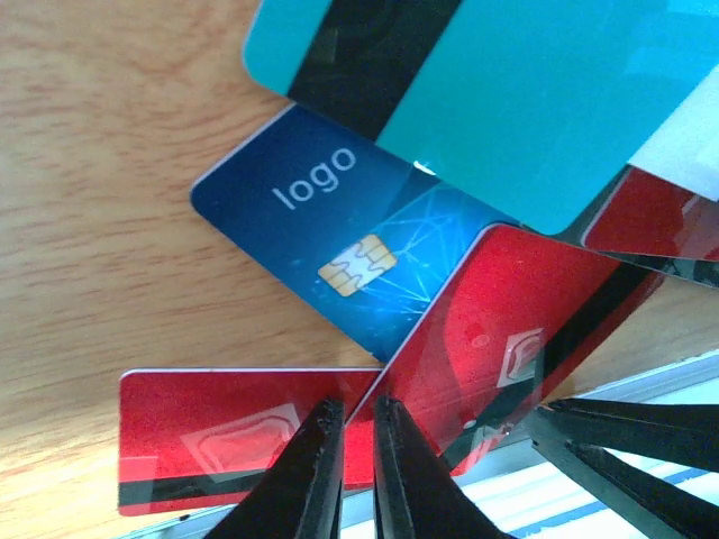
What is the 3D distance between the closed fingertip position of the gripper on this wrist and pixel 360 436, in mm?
12

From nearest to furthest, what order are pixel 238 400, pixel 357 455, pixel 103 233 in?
pixel 103 233 → pixel 238 400 → pixel 357 455

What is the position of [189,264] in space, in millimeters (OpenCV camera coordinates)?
(-24, 0, 63)

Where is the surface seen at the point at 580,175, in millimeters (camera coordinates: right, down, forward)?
(33, -13, 64)

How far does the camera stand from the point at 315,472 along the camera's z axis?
65 millimetres

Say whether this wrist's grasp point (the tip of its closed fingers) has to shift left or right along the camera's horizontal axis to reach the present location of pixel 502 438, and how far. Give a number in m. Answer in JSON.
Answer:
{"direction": "right", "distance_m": 0.042}

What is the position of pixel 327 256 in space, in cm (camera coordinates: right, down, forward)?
(-0.4, -0.1, 6.7)

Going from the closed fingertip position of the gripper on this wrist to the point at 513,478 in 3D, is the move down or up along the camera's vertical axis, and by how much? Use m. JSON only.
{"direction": "down", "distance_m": 0.041}

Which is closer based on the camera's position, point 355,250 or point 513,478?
point 355,250

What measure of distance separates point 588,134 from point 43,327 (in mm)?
82

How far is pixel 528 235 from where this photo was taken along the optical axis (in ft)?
0.245

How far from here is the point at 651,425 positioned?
0.359 feet

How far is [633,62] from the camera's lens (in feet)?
0.183

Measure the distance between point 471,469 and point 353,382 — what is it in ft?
0.260

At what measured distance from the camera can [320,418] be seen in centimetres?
8.2

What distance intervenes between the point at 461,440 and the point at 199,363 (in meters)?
0.078

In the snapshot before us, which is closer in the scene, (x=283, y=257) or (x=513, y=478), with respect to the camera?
(x=283, y=257)

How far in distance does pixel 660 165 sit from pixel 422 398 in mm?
65

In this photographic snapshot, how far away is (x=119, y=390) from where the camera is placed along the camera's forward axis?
0.248 feet

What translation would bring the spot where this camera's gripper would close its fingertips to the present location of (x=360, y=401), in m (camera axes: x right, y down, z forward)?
(0.000, -0.004, 0.000)

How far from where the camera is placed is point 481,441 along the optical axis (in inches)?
4.92

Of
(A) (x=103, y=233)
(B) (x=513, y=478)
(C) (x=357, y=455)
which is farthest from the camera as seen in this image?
(B) (x=513, y=478)

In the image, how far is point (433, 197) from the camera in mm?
65

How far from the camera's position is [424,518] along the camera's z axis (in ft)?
0.174

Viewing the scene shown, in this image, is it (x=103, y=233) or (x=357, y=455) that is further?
(x=357, y=455)

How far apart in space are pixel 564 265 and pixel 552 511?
0.152 m

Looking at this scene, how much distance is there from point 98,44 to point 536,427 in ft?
0.463
